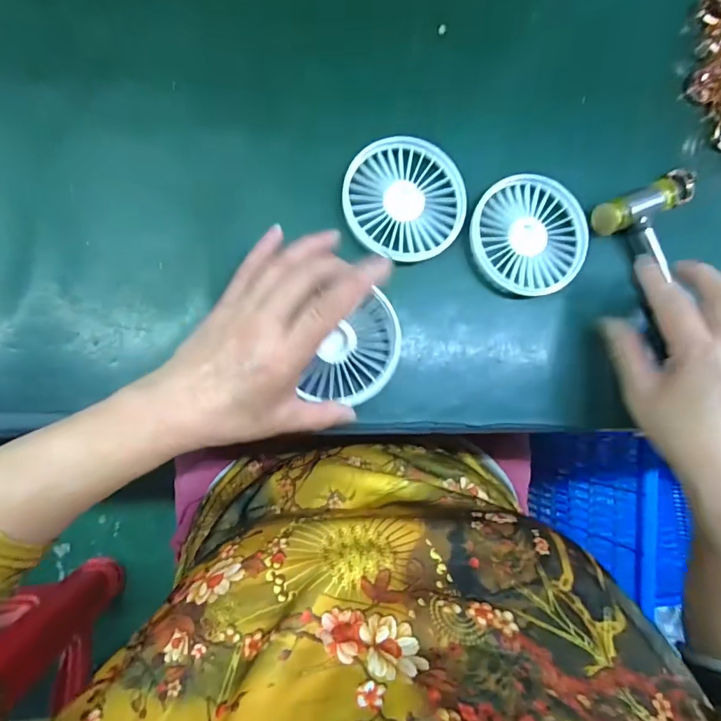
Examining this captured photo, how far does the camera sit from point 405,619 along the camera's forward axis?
20.7 centimetres

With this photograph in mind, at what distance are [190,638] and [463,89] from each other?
0.40m

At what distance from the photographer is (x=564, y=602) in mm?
220

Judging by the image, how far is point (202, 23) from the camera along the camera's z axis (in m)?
0.32

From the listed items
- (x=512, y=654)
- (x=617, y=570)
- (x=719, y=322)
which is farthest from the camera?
(x=617, y=570)

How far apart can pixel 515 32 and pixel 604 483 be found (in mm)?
740

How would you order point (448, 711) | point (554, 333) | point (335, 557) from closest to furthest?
point (448, 711), point (335, 557), point (554, 333)

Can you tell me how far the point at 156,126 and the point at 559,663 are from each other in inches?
15.37

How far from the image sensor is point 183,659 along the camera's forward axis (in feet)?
0.63

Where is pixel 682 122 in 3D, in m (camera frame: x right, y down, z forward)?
(0.262, -0.194, 0.389)

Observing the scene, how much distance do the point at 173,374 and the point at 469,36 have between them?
1.100 feet

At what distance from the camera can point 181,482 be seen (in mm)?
511

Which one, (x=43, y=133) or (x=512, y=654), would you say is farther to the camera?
(x=43, y=133)

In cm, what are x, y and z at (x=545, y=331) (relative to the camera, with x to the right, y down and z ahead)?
(14.0, -2.2, 35.3)

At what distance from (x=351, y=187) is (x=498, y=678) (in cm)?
30.0

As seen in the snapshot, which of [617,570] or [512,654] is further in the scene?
[617,570]

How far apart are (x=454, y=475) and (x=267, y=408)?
0.573ft

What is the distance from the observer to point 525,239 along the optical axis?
1.136ft

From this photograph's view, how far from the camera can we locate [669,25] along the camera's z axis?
1.266 feet

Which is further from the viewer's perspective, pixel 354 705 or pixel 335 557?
pixel 335 557

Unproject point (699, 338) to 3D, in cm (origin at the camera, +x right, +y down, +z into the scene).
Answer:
(20.5, -1.3, 28.5)

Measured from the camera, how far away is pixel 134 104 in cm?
31.4

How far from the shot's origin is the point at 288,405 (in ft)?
0.90
